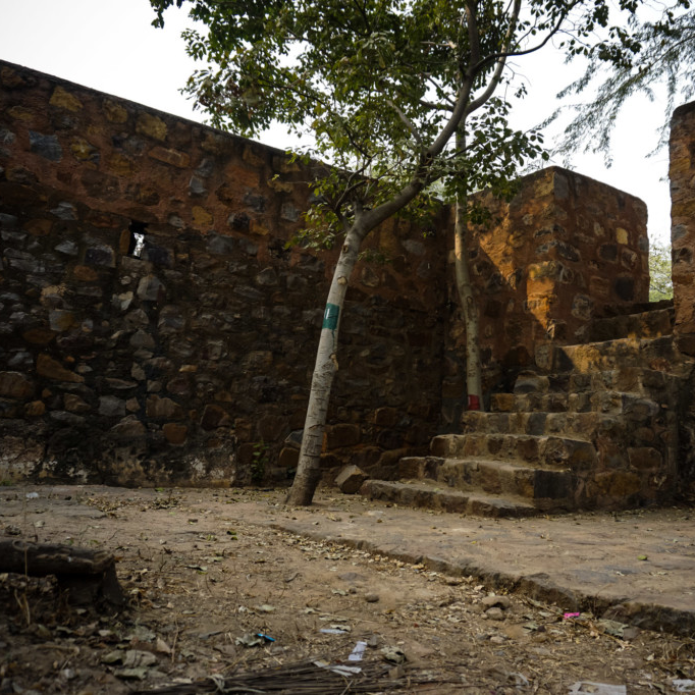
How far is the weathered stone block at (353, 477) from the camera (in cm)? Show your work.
Edges: (359, 467), (342, 492)
True size ≈ 21.5 cm
Size in pixels = √((359 - 342)² + (492 - 467)²) = 30 px
Focal length ≈ 640 px
Distance from the camera = focal length · true size / size in pixels = 640 · 21.5 / 30 = 458.7 cm
